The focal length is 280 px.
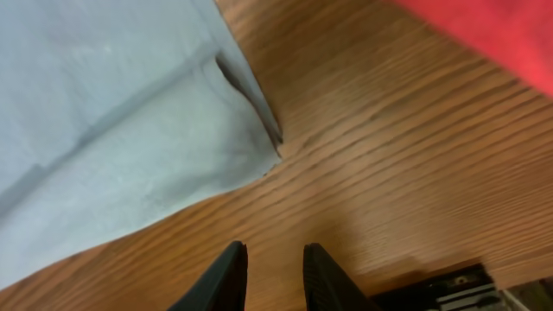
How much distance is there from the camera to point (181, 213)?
22.0 centimetres

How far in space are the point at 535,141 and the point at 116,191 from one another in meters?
0.293

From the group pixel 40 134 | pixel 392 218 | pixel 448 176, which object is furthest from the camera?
pixel 392 218

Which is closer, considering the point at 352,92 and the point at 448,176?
the point at 352,92

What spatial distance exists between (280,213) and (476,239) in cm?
17.1

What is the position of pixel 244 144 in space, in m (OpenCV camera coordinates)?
(-0.019, -0.006, 0.185)

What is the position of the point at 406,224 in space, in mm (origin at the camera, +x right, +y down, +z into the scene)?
(108, 57, 227)

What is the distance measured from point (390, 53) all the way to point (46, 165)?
0.770 ft

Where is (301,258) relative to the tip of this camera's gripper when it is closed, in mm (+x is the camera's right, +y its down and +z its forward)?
(25, 59, 156)

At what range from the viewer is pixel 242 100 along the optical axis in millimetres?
167

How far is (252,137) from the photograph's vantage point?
0.182 m

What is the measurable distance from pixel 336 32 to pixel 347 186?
10.7 cm

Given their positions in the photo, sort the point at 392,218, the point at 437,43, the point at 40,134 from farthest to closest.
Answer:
the point at 392,218, the point at 40,134, the point at 437,43

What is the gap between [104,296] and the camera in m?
0.285

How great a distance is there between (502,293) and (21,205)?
1.452ft

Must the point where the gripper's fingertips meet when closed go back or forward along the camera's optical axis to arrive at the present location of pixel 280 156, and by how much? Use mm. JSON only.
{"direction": "forward", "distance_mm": 95}

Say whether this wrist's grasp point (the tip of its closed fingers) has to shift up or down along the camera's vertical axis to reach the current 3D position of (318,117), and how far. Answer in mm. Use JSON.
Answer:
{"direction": "up", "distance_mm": 58}

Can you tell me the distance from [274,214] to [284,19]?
0.140 metres

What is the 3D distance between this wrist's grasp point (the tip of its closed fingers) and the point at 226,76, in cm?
10.5

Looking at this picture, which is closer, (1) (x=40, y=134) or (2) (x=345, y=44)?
(2) (x=345, y=44)

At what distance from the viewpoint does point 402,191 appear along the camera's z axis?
0.680 ft

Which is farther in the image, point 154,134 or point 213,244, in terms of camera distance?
point 213,244

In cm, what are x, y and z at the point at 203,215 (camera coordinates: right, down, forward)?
(-5.6, 4.8, 22.1)

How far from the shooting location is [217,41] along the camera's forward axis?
149 mm

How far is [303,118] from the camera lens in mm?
174

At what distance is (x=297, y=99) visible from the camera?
167 millimetres

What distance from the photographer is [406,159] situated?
19.1 centimetres
